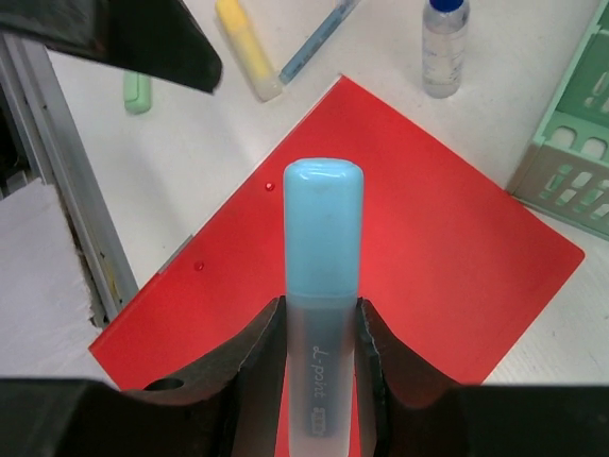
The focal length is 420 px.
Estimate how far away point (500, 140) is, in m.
0.33
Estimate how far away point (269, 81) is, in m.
0.38
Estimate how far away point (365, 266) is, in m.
0.32
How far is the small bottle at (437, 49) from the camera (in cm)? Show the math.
True span ≈ 3.0 cm
Edge pixels: (422, 49), (463, 49)
Span in pixels = 463 - 422 = 41 px
Distance = focal length × true span / span in pixels = 420 × 3.0 / 41 = 30.7 cm
